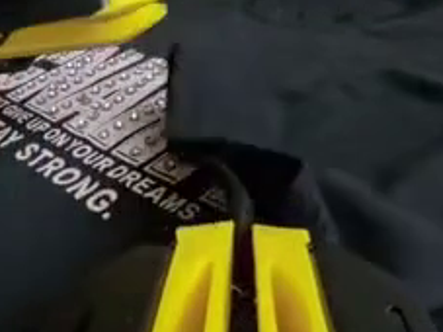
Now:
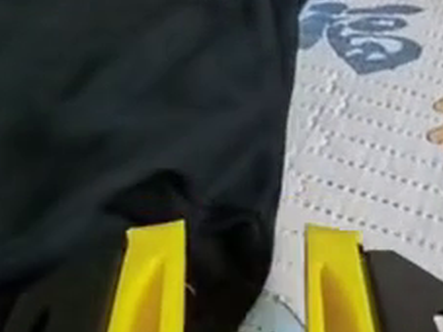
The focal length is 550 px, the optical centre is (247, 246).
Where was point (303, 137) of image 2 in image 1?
out of view
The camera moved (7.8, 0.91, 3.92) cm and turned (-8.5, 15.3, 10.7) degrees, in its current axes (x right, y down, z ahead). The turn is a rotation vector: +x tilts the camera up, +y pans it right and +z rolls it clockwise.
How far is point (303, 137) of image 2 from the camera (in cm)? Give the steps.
Match in image 1: out of view, so can't triangulate
Estimated depth ≈ 33.6 cm
